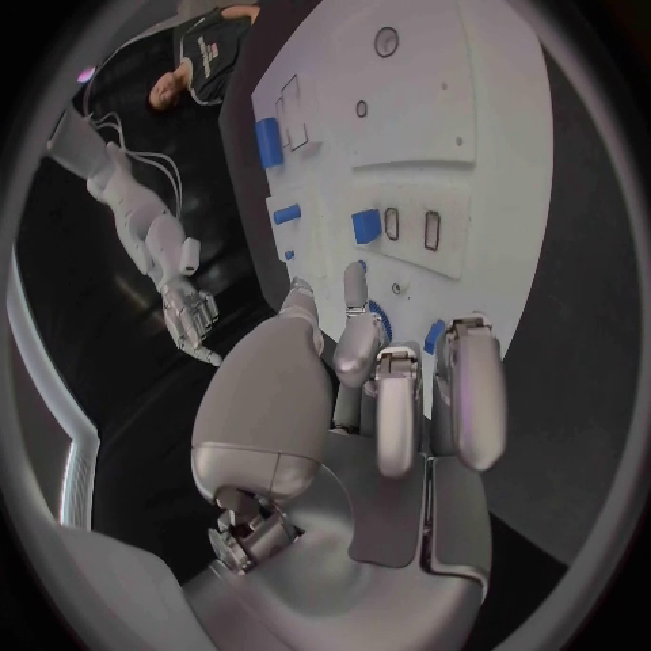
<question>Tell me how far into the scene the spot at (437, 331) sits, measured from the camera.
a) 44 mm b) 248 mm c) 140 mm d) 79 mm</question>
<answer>c)</answer>
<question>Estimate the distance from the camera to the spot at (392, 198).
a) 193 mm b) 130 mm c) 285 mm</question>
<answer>b)</answer>
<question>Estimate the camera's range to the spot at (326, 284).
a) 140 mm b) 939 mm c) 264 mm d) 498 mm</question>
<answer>c)</answer>
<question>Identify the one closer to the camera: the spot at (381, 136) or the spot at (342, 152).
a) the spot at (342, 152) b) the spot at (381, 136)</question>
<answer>b)</answer>
